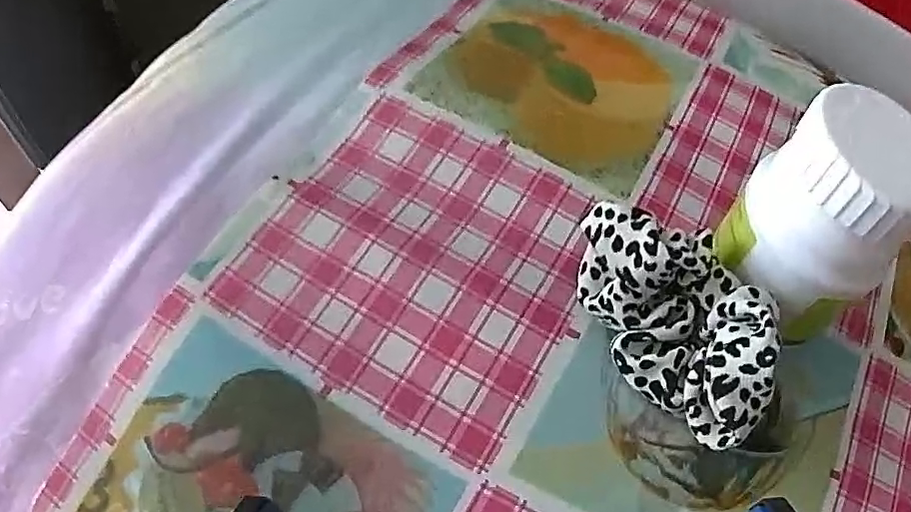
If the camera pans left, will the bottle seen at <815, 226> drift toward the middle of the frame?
no
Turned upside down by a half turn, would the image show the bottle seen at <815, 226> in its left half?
yes
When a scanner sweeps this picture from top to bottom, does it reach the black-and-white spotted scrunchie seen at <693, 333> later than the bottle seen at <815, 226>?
yes
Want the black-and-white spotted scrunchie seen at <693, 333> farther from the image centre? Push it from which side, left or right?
left
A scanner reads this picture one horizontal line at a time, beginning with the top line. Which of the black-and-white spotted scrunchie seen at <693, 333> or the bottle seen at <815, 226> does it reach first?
the bottle
